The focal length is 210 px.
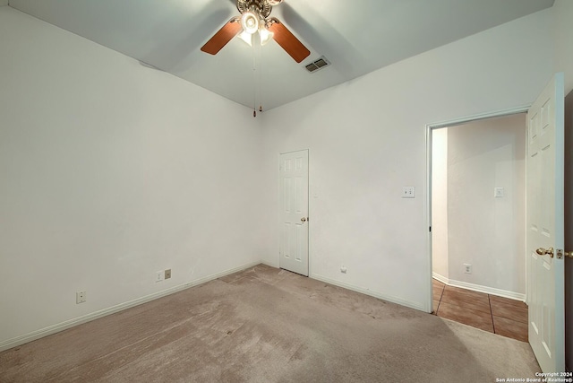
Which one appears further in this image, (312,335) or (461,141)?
(461,141)

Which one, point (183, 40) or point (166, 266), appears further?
point (166, 266)

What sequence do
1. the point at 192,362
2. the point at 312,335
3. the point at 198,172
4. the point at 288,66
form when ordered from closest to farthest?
1. the point at 192,362
2. the point at 312,335
3. the point at 288,66
4. the point at 198,172

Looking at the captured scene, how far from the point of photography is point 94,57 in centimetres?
225

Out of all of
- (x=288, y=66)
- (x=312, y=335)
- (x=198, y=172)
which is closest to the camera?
(x=312, y=335)

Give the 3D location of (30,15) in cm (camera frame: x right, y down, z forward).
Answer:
(-237, -163, 192)

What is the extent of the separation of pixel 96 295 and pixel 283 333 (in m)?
2.06

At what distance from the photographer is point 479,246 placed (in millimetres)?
2922

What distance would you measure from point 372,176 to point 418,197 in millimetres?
587

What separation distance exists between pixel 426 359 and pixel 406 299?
0.84m

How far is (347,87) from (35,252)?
398cm

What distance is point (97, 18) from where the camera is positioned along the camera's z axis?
195 centimetres

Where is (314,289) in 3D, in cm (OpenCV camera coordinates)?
(40, 139, 296)

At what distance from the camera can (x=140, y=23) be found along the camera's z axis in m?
2.01

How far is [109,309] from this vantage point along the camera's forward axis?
233 centimetres

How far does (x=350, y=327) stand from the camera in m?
2.09

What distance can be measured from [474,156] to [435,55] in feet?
5.20

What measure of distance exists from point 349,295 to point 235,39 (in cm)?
334

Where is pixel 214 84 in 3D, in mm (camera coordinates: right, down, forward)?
(-1081, -1598, 3105)

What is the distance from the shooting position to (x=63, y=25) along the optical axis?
204 centimetres

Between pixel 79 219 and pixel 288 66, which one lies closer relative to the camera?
pixel 79 219

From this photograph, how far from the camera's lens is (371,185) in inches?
109

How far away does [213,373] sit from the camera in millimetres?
1564
